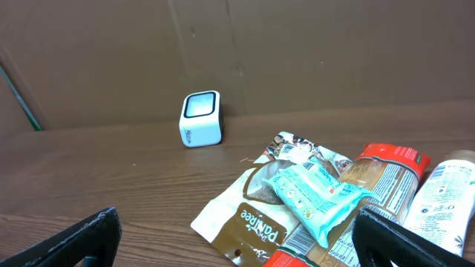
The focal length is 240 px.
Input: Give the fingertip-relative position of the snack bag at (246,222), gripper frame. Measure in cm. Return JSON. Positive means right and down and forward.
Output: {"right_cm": 1.3, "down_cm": 14.7, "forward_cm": 14.7}
